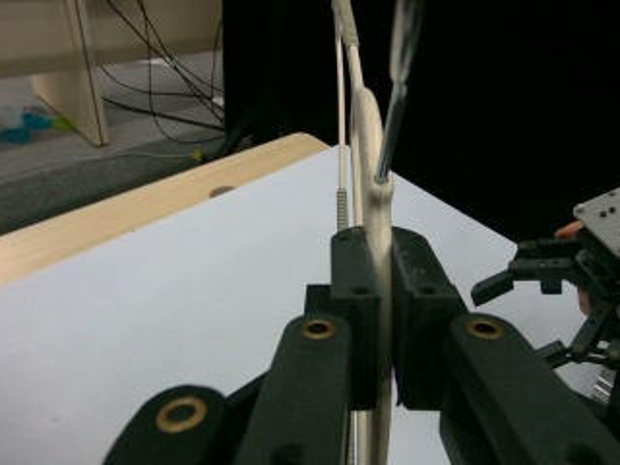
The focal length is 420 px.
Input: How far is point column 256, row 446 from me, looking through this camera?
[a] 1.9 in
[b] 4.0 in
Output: [a] 1.9 in
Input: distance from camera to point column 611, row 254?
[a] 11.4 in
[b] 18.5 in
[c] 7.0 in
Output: [a] 11.4 in
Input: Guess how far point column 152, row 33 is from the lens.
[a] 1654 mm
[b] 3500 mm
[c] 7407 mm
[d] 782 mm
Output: [a] 1654 mm
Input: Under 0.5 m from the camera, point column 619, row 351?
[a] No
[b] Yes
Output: [b] Yes
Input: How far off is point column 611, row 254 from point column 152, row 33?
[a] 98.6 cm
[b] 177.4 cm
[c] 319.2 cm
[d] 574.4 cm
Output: [b] 177.4 cm
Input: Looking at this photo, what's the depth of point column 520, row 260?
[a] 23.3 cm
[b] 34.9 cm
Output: [b] 34.9 cm
